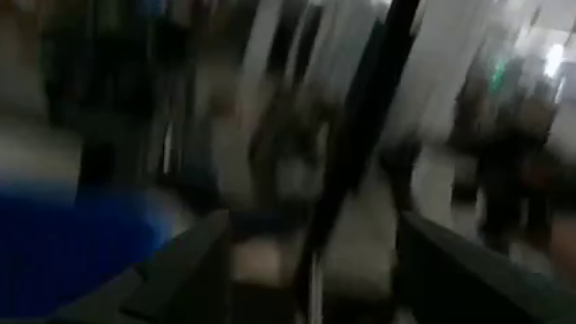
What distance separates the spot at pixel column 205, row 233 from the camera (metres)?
0.090

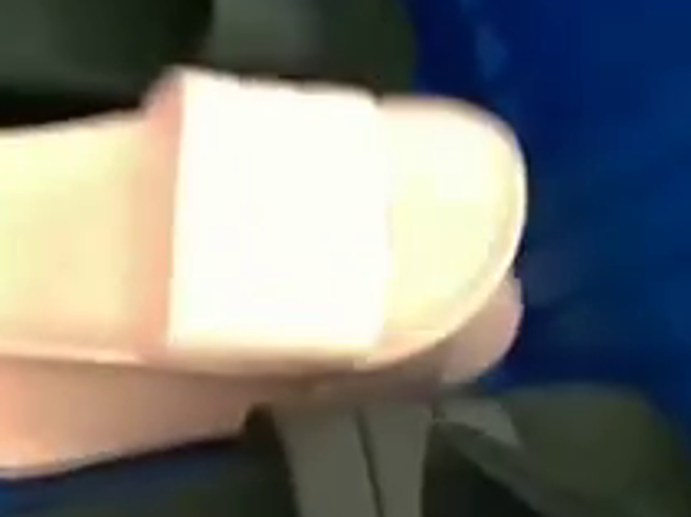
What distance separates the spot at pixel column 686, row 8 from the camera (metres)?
0.390

